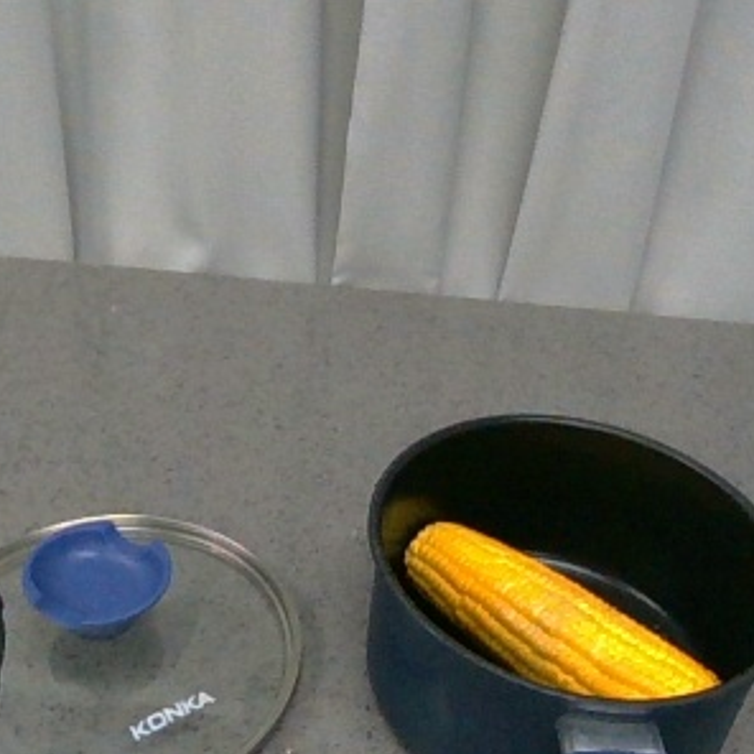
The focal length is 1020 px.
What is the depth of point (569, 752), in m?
0.333
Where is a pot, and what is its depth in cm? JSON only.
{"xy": [607, 503], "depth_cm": 47.9}
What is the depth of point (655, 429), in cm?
62.8
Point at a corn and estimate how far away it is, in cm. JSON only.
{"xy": [533, 617], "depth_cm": 39.7}
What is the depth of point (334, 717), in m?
0.427
